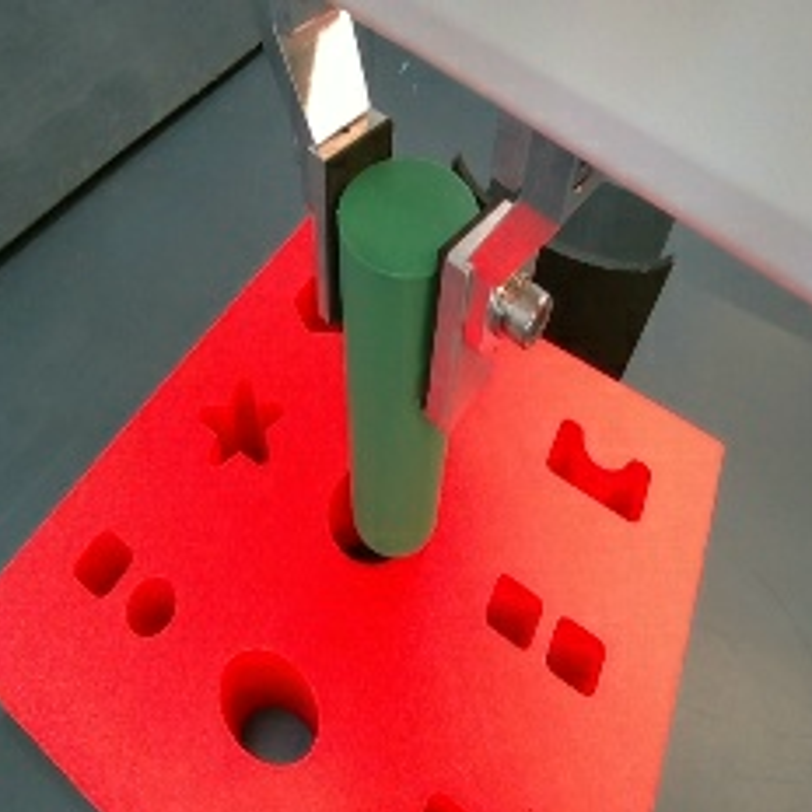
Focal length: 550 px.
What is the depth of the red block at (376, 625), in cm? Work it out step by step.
True size ≈ 22.8 cm
Edges: (91, 466), (656, 782)
Apparent size = √((656 - 91)² + (782 - 466)²) = 647 px
Depth = focal length · true size / apparent size = 550 · 22.8 / 647 = 19.4 cm
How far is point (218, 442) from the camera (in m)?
0.239
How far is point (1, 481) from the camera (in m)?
0.280
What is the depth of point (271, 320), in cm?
26.8
